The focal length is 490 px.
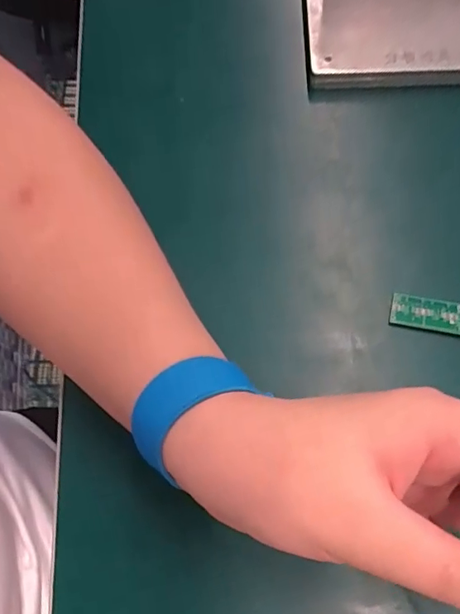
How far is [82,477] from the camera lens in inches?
8.80

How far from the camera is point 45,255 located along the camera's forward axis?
0.214 m

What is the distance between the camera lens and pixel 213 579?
196mm

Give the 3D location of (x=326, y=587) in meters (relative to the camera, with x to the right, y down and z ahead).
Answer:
(0.044, 0.127, 0.192)

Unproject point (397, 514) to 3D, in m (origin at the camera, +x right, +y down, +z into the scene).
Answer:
(0.047, 0.058, 0.121)

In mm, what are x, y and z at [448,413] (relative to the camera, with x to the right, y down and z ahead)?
(65, 33, 136)

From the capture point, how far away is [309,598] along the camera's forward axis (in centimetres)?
19.2

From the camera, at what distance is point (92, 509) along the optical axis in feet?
0.710

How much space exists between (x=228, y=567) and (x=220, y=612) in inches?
0.82

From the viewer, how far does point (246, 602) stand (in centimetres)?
19.3

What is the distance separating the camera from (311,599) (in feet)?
0.629

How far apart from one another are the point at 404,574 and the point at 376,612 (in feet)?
0.315

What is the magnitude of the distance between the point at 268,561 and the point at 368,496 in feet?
0.326

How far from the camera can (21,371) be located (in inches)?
24.71

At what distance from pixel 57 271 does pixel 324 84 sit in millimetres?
203

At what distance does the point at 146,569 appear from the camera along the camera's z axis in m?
0.198
